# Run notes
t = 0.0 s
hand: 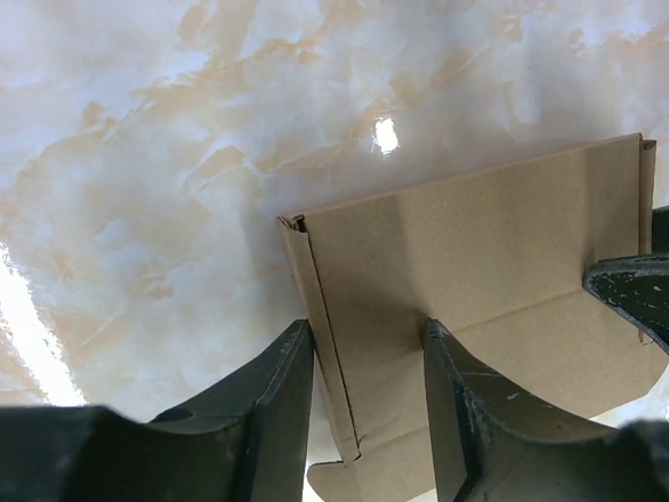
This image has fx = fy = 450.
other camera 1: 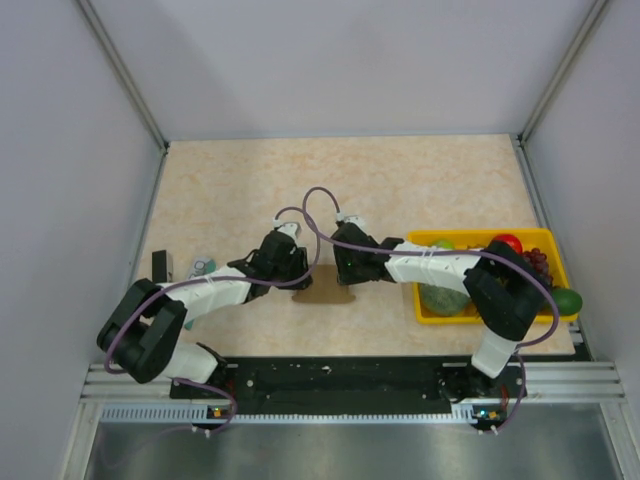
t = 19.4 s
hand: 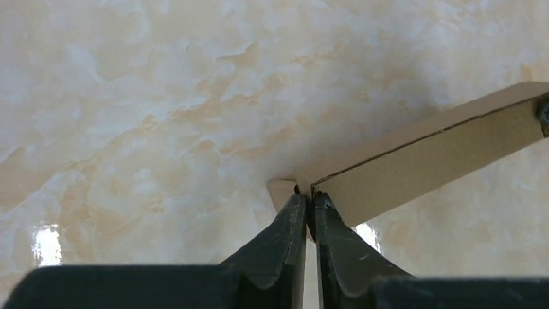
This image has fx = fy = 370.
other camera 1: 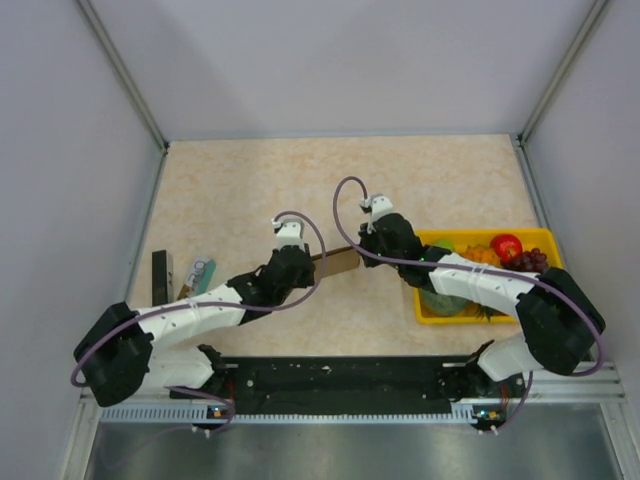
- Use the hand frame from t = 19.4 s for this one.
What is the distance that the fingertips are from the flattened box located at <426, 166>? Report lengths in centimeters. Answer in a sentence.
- The fingertips are 5.4 centimetres from the flattened box located at <426, 166>.
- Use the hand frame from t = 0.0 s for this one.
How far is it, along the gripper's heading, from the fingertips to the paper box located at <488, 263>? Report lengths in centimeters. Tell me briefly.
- Estimated 1.7 centimetres.
